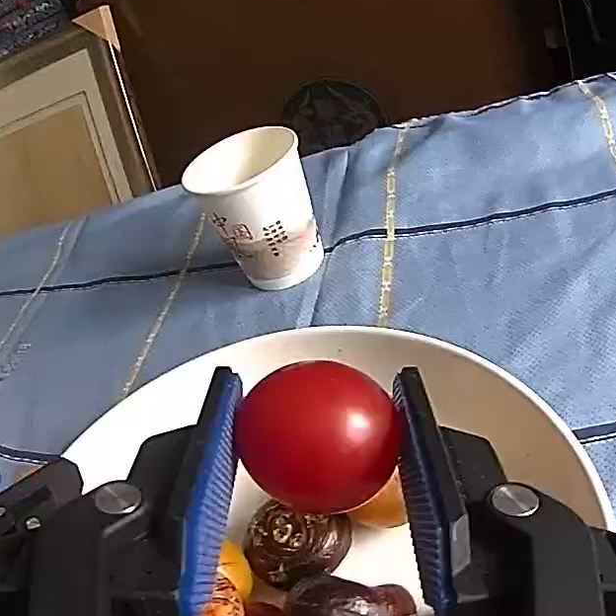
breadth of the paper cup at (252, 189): 6.1 cm
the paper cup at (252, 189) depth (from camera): 34.0 cm
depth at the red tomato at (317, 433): 10.5 cm
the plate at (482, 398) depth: 23.4 cm
